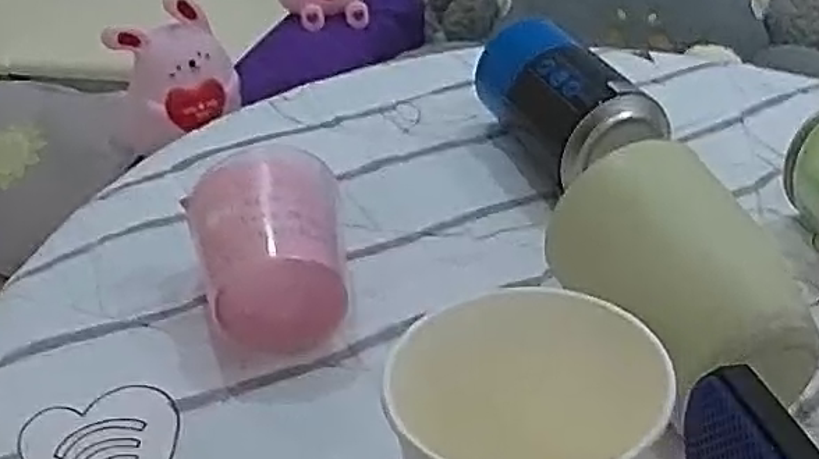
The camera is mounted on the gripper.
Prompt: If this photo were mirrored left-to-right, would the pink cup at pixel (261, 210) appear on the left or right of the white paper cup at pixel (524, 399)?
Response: right

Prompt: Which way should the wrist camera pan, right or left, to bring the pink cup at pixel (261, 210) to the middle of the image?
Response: left

